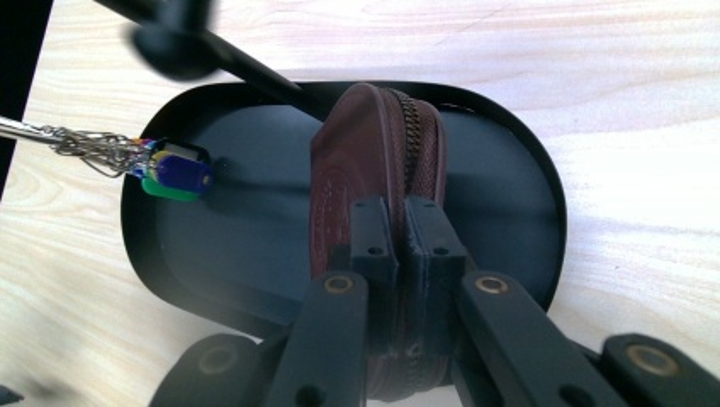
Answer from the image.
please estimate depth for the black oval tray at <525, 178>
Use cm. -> 18.7cm.
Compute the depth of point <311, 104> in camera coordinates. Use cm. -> 22.4cm.
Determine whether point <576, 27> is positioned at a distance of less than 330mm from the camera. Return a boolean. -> True
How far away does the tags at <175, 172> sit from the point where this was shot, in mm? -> 240mm.
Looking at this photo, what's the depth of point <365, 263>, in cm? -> 7.6cm.
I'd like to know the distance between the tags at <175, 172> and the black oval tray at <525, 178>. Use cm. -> 21.1cm.
